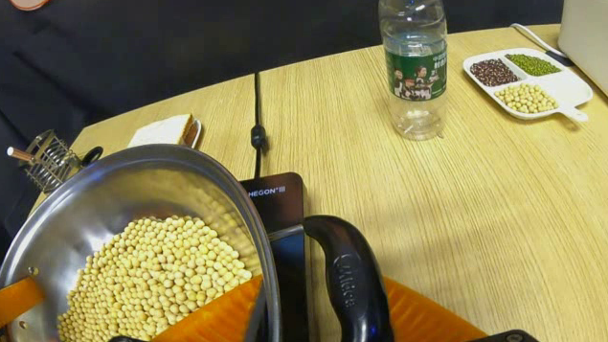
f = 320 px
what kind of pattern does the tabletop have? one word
woodgrain
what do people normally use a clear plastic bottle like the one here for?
holding drinks
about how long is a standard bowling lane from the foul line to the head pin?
it's about 60 feet, or roughly 18 metres.
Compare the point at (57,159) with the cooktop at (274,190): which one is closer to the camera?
the cooktop at (274,190)
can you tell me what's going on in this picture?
a metal pan full of pale round beans is in front of the camera on a table, with a plastic bottle and a white divided dish of beans further back.
